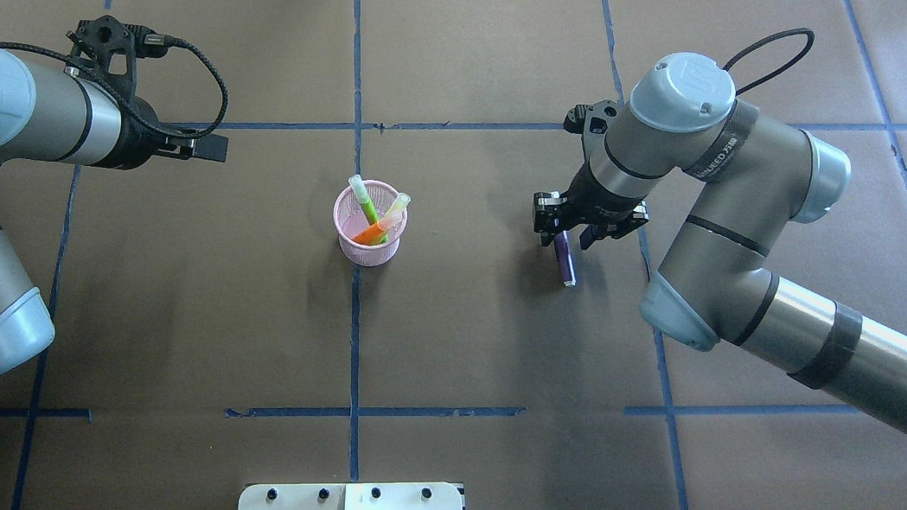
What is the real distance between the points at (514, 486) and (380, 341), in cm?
23.5
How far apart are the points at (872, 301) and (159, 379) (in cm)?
95.0
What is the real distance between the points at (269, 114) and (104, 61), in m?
0.368
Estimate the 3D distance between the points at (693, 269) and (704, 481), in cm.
34.9
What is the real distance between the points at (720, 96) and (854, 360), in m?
0.244
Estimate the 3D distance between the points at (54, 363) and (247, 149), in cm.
37.8
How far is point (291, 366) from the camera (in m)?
0.777
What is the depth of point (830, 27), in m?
0.975
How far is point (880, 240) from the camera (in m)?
0.844
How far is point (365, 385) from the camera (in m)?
0.767
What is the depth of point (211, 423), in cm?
75.1
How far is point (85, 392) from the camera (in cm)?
76.1
